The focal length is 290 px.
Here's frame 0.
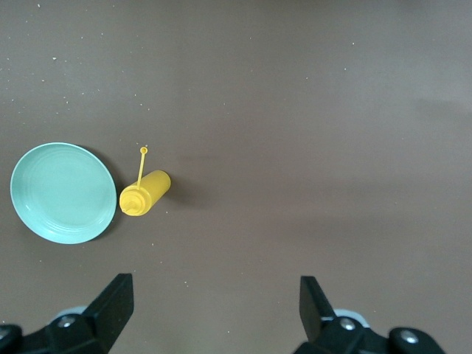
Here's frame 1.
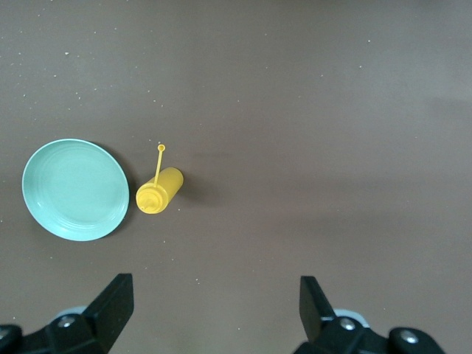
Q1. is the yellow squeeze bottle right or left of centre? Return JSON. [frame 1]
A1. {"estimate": "left"}

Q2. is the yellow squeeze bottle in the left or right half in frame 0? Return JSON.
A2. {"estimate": "left"}

